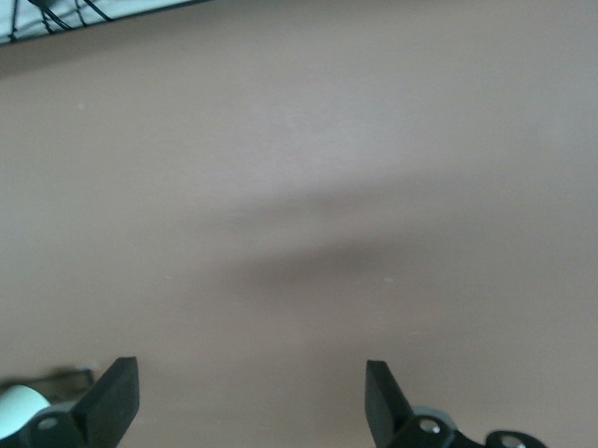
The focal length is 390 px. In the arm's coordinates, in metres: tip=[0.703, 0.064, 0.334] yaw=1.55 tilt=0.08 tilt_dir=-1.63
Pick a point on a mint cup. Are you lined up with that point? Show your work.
Mint cup: pixel (9, 408)
Spot straight below the gripper: (290, 245)
Error right in the picture ≈ -0.316 m
Error up in the picture ≈ -0.173 m
Picture right, in the arm's axes = (cos(yaw), sin(yaw)) = (cos(1.55), sin(1.55)) = (0.021, 1.000)
Picture up, in the arm's axes = (-sin(yaw), cos(yaw)) = (-1.000, 0.021)
Move = error right · picture right + error up · picture up = -0.316 · (0.021, 1.000) + (-0.173) · (-1.000, 0.021) = (0.166, -0.320) m
New position = tip + move = (0.703, 0.064) + (0.166, -0.320) = (0.869, -0.256) m
Length of the move = √(0.166² + (-0.320)²) = 0.360 m
Lined up (within 0.02 m)? 0.360 ≥ 0.02, so no
